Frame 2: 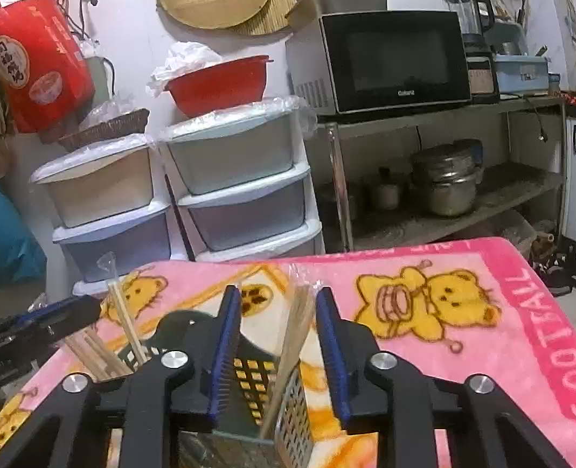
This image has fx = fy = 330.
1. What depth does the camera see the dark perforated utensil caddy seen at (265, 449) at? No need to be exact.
Its depth is about 192 mm.
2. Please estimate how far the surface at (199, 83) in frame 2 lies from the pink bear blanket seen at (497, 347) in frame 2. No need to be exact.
Roughly 775 mm in a straight line.
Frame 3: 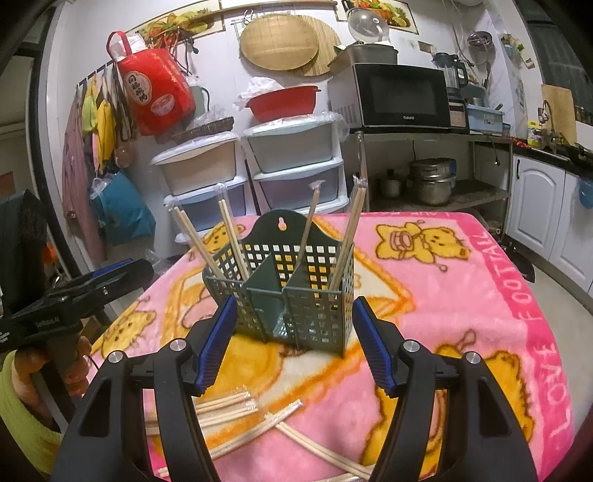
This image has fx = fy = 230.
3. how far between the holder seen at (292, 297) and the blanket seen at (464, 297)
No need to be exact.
Close to 273 mm.
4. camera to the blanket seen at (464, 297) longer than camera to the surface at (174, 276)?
no
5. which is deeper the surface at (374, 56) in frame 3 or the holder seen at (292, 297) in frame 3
The surface at (374, 56) in frame 3 is further.
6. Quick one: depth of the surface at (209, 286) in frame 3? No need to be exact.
The depth is 277 mm.
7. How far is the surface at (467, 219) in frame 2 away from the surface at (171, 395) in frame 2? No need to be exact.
About 1087 mm apart.
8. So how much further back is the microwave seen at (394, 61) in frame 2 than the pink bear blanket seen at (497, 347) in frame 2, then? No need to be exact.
I'd say 396 mm.
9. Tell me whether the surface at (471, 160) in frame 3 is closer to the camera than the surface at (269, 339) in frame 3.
no
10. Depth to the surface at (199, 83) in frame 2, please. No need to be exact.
Depth: 704 mm.
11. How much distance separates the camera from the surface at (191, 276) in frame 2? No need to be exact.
The camera is 663 mm from the surface at (191, 276) in frame 2.
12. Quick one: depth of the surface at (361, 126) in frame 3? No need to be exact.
757 mm from the camera.
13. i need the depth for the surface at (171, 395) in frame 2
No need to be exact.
Looks like 70 mm.
